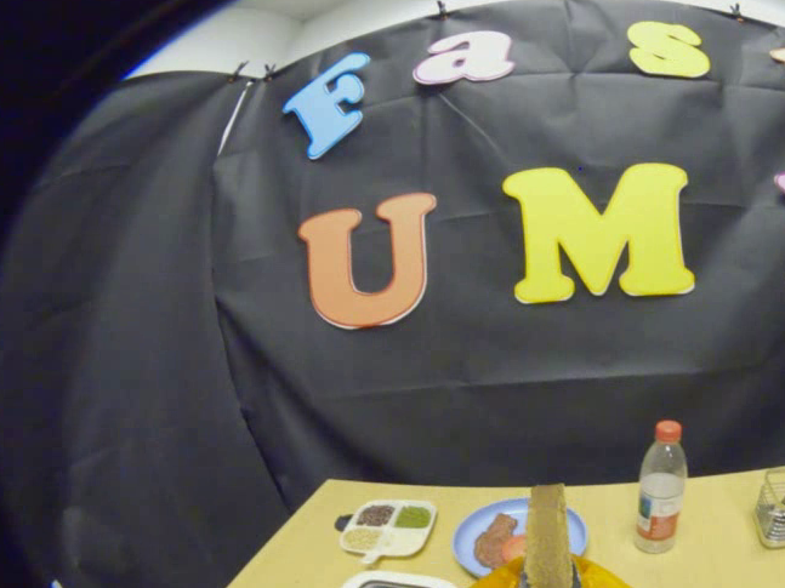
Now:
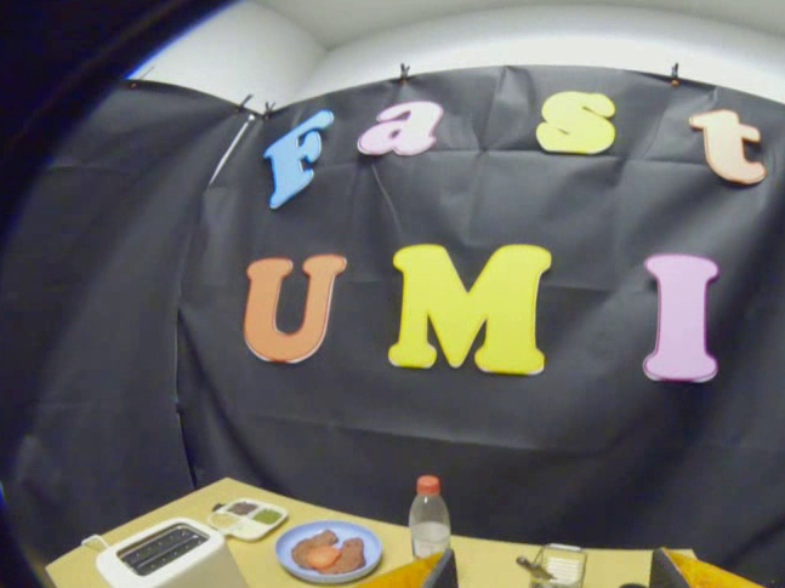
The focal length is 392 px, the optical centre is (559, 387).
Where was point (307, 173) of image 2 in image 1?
[352, 116]
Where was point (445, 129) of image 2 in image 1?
[521, 54]
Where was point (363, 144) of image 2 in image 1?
[421, 76]
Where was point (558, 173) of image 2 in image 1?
[667, 95]
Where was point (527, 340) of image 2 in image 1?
[675, 258]
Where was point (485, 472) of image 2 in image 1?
[646, 404]
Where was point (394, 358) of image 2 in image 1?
[523, 295]
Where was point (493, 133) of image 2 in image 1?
[580, 57]
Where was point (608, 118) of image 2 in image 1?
[696, 46]
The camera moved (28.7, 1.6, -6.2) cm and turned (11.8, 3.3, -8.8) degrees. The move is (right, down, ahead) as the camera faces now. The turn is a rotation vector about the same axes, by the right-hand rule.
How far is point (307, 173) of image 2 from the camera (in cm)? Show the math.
Match in image 1: (352, 116)
Lens distortion: too large to triangulate
Estimated depth ≈ 75.3 cm
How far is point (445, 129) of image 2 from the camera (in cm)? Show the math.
Match in image 1: (521, 54)
Lens distortion: too large to triangulate
Estimated depth ≈ 76.2 cm
